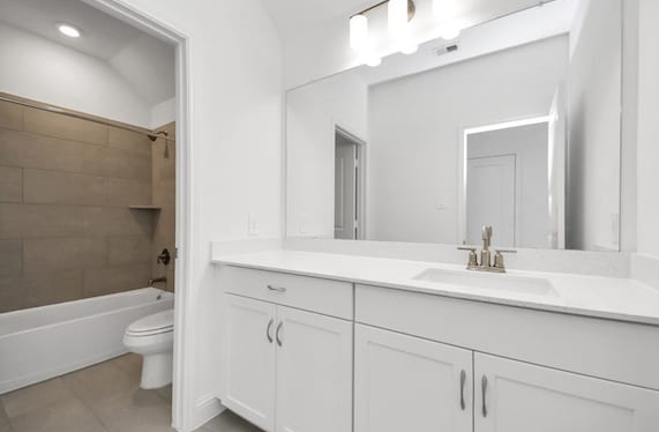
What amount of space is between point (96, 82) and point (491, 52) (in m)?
3.14

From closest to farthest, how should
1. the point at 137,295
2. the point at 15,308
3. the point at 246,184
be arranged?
the point at 246,184
the point at 15,308
the point at 137,295

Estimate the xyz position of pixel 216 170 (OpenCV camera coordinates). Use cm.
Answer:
(-62, -25, 162)

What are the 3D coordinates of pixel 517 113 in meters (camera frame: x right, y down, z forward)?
(0.88, -0.48, 1.31)

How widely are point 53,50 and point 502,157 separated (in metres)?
3.38

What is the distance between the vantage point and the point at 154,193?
10.0ft

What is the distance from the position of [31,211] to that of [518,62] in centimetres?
340

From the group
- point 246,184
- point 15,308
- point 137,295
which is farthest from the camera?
point 137,295

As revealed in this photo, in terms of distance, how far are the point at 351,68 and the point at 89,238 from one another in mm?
2637

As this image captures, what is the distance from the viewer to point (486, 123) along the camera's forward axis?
4.56 ft

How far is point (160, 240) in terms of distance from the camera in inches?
117

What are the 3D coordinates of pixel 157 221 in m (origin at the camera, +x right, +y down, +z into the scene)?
(-1.76, 0.06, 3.02)

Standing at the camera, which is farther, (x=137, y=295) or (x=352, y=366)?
(x=137, y=295)

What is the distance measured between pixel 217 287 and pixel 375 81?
1.50 metres

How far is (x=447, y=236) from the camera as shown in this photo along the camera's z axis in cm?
146

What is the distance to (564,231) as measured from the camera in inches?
46.9

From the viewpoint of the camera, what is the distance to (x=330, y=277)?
1122 mm

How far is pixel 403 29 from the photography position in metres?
1.53

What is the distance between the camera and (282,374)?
1251 millimetres

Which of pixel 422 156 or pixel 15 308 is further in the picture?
pixel 15 308

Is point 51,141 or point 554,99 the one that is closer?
point 554,99

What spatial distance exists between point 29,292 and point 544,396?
3.25 metres

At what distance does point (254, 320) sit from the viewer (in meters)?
1.39
